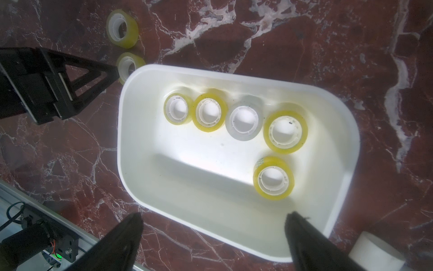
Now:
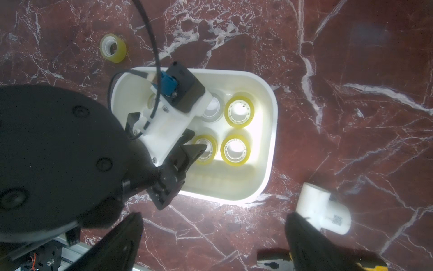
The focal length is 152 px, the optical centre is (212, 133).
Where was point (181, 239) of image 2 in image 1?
[196, 257]
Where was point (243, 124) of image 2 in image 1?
[289, 150]
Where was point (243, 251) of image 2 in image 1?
out of view
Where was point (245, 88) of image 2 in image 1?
[299, 102]
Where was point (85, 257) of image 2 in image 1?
on the gripper
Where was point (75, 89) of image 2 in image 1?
[81, 78]
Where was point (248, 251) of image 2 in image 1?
out of view
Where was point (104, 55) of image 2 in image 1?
[112, 39]
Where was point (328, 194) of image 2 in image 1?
[402, 262]
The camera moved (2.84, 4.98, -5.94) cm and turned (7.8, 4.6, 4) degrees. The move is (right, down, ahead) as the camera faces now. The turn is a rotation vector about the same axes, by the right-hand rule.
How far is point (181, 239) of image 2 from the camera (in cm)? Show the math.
Same point in image 1: (196, 257)
Lens distortion: small, but non-square pixels can throw off triangulation
Estimated depth: about 29.5 cm
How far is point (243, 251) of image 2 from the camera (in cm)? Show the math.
Same point in image 1: out of view, so can't triangulate
Estimated depth: about 27.0 cm
